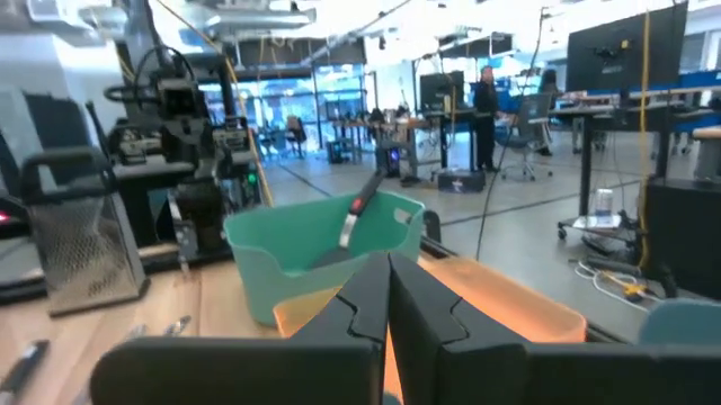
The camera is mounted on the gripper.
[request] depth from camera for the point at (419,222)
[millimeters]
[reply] 505 mm
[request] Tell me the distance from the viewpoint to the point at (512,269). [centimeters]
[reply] 235.9 cm
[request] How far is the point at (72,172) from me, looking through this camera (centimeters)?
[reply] 53.3 cm
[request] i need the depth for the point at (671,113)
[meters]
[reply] 2.070 m
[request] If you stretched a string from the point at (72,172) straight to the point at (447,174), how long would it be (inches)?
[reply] 162.1 in
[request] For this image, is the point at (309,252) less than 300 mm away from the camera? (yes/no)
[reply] No
